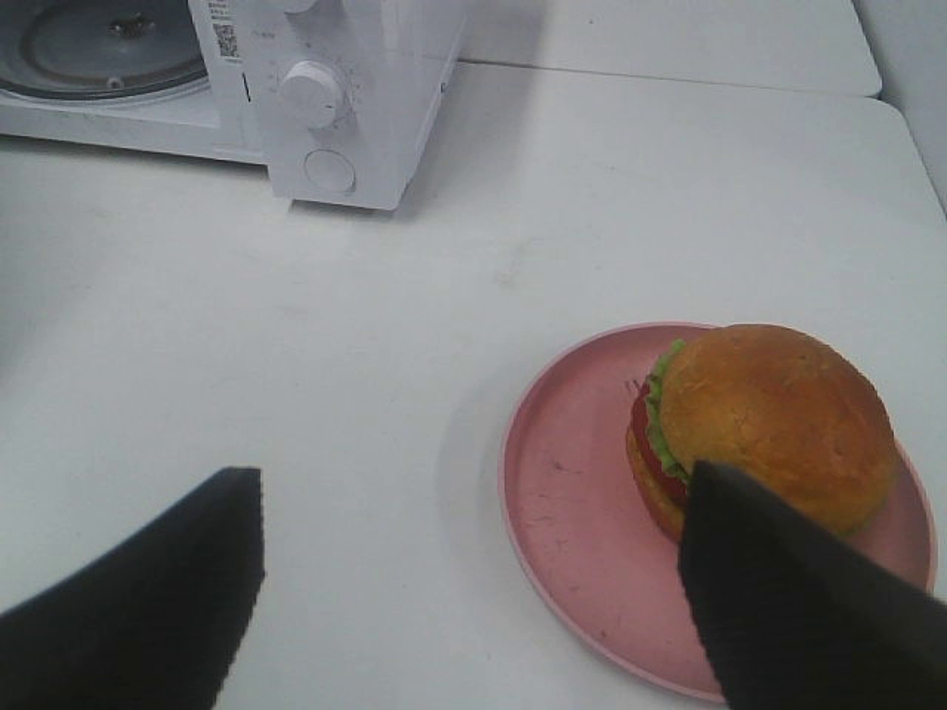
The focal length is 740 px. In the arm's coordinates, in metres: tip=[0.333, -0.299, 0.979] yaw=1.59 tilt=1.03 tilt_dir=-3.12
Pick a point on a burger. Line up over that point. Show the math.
Burger: at (762, 429)
Where the gripper would land: below the image
Gap right in the image ≈ 0.128 m
Gap up in the image ≈ 0.109 m
Image right, in the arm's axes = (cos(yaw), sin(yaw)) = (cos(1.59), sin(1.59)) = (-0.019, 1.000)
Image up, in the arm's axes = (-sin(yaw), cos(yaw)) = (-1.000, -0.019)
Move = gap right × image right + gap up × image up = 0.128 × (-0.019, 1.000) + 0.109 × (-1.000, -0.019) = (-0.111, 0.126) m
Target = tip + move = (0.333, -0.299) + (-0.111, 0.126) = (0.222, -0.173) m
Distance to move = √((-0.111)² + 0.126²) = 0.168 m
Lined up before the move (within 0.02 m)? 0.168 ≥ 0.02, so no
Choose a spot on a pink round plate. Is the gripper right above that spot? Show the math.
Pink round plate: at (570, 490)
Where the gripper would land: below the image
Gap right in the image ≈ 0.061 m
Gap up in the image ≈ 0.124 m
Image right, in the arm's axes = (cos(yaw), sin(yaw)) = (cos(1.59), sin(1.59)) = (-0.019, 1.000)
Image up, in the arm's axes = (-sin(yaw), cos(yaw)) = (-1.000, -0.019)
Move = gap right × image right + gap up × image up = 0.061 × (-0.019, 1.000) + 0.124 × (-1.000, -0.019) = (-0.125, 0.059) m
Target = tip + move = (0.333, -0.299) + (-0.125, 0.059) = (0.208, -0.240) m
Distance to move = √((-0.125)² + 0.059²) = 0.138 m
Lined up (within 0.02 m)? 0.138 ≥ 0.02, so no
